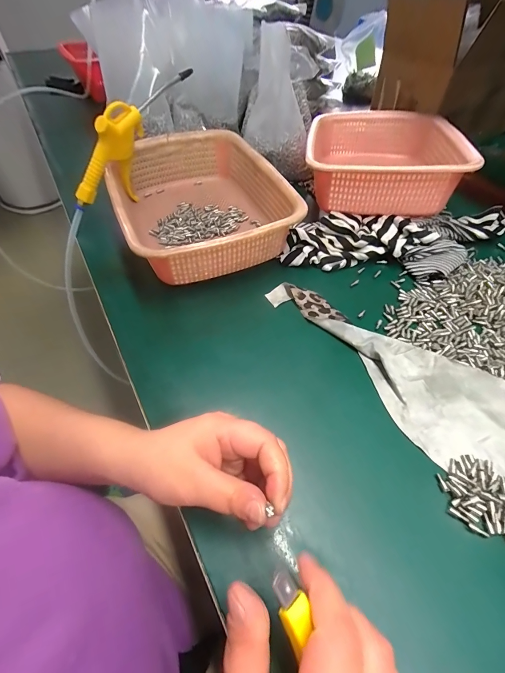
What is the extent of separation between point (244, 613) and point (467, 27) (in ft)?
2.639

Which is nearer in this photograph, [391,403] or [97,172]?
[391,403]

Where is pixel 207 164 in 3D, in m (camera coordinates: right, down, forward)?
(-0.077, -0.294, 0.537)

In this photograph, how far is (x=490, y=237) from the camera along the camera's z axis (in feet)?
1.460

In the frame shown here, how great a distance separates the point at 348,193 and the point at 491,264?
0.686 feet

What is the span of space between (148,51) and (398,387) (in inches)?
23.65

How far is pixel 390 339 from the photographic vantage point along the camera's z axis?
1.112 feet

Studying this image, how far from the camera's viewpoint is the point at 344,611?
14.8 cm

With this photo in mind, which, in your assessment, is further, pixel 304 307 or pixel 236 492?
pixel 304 307

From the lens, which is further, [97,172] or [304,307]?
[97,172]

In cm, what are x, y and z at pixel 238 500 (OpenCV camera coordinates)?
(-0.9, 10.0, 19.1)

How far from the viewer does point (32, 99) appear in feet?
3.382

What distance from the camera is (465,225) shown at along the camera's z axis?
450 mm

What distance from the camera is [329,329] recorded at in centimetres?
34.8

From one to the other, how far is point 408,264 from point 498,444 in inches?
9.24

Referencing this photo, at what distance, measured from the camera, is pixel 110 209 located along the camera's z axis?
454 mm

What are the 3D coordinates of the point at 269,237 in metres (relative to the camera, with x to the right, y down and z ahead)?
(0.020, -0.118, 0.375)

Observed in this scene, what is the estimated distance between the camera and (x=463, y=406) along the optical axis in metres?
0.295

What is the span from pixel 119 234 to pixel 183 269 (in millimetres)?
199

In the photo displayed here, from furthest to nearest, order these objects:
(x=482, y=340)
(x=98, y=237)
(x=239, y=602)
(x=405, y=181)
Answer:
(x=98, y=237)
(x=405, y=181)
(x=482, y=340)
(x=239, y=602)

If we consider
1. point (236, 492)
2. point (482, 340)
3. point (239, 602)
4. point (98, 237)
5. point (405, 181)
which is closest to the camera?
point (239, 602)

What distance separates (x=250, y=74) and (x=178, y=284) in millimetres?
516

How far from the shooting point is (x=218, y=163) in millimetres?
538
